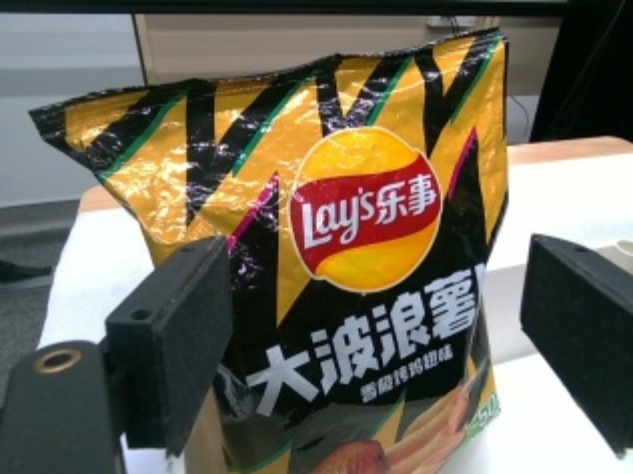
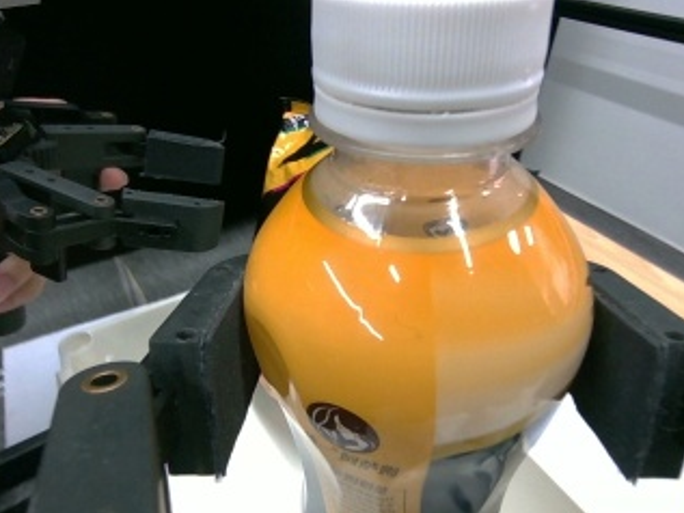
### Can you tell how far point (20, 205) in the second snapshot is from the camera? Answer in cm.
~17.0 cm

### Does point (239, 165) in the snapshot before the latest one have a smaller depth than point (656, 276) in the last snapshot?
Yes

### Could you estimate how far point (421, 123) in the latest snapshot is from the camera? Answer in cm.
~5.8 cm

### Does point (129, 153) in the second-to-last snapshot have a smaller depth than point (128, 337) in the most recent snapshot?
Yes

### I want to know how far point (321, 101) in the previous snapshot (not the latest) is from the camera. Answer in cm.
~14.5 cm

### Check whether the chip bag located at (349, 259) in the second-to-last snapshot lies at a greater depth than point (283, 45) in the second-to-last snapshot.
No

